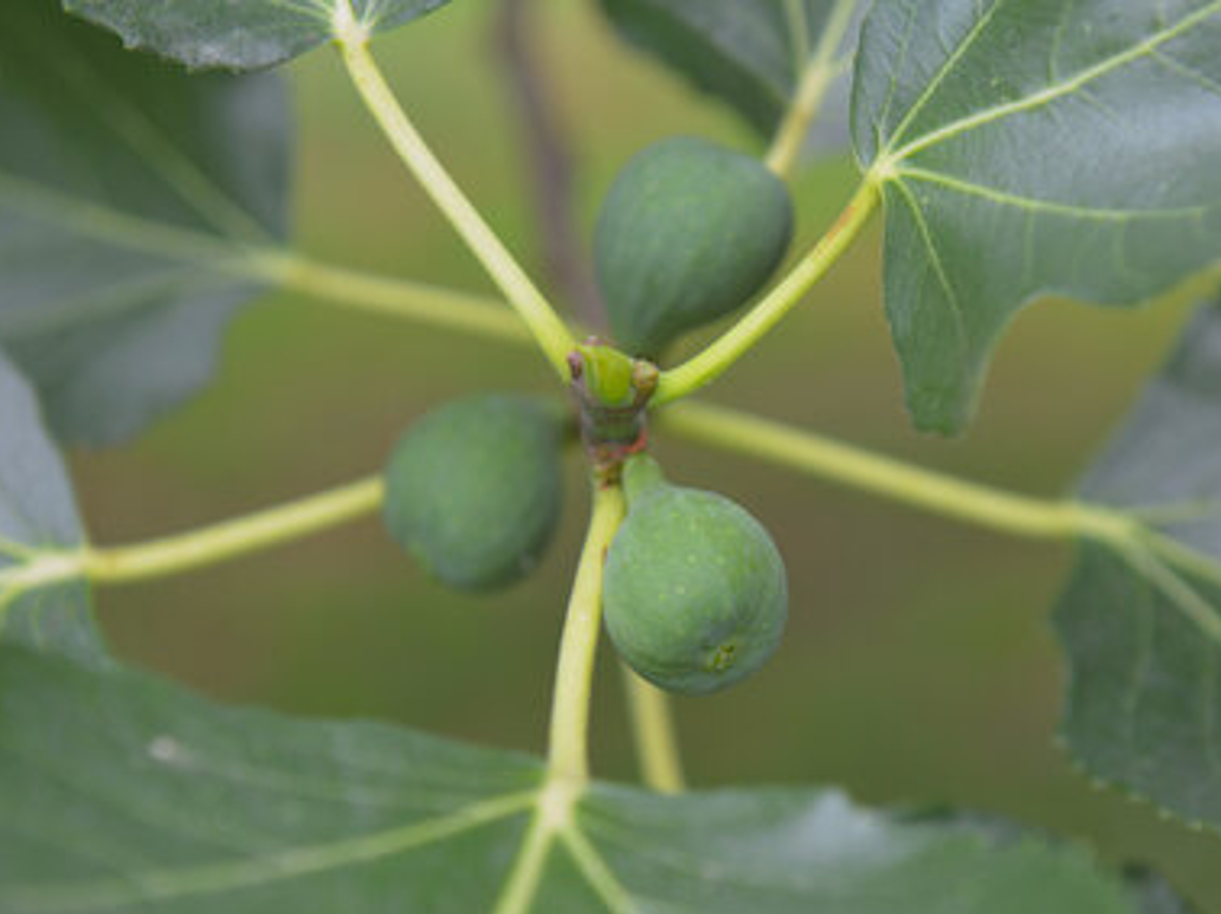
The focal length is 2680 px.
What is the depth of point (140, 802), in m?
0.30
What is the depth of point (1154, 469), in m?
0.41
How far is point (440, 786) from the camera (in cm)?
31.8
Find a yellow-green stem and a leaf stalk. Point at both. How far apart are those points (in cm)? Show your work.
Yellow-green stem: pixel (893, 476), depth ≈ 40.2 cm
Leaf stalk: pixel (453, 198), depth ≈ 34.8 cm
Gap across the image ≈ 6.9 cm
Depth gap = 40.2 − 34.8 = 5.4 cm
Straight-line distance = √(gap across the image² + depth gap²) = √(6.9² + 5.4²) = 8.8 cm
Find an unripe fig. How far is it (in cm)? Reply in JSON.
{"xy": [692, 586], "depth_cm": 32.4}
